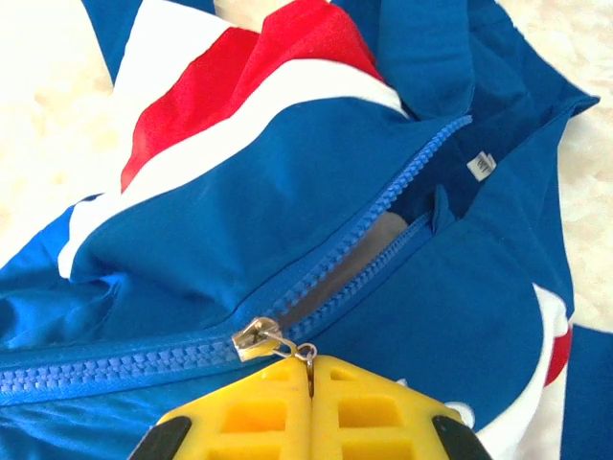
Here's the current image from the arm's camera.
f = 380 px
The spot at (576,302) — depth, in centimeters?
23.0 centimeters.
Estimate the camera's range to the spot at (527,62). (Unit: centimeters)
28.3 centimeters.
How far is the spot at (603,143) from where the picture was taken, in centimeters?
25.9 centimeters.
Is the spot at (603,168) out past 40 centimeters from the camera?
No.
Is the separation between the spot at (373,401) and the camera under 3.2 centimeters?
No.
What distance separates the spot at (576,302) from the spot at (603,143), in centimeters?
11.6 centimeters.
